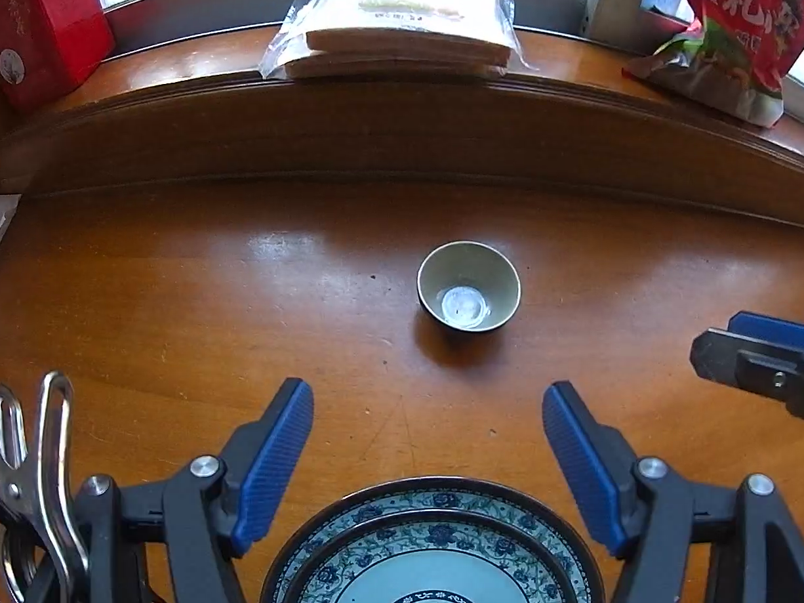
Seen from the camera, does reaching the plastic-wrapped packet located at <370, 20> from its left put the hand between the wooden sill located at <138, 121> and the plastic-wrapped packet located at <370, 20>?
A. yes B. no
A. yes
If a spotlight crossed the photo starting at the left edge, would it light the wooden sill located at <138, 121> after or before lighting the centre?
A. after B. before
B. before
